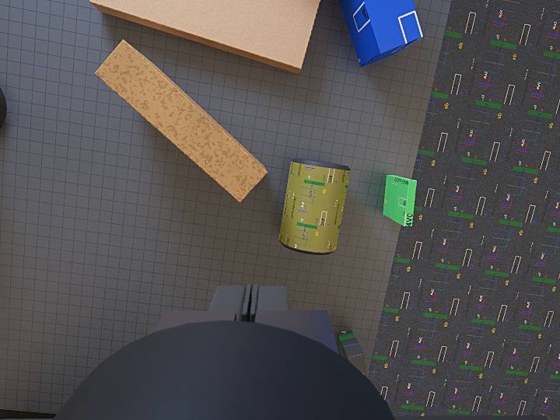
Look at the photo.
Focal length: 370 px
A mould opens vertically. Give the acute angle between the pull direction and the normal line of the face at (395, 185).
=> 90 degrees.
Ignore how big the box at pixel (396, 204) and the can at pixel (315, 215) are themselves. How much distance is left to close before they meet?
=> 6 centimetres.
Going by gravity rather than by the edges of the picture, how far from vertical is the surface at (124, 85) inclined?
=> 90 degrees.
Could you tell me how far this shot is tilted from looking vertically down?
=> 11 degrees.
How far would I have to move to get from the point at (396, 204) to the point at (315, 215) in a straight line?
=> 11 centimetres.
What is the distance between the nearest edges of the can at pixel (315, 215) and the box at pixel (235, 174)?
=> 3 centimetres.
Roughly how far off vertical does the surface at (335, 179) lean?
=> 68 degrees.
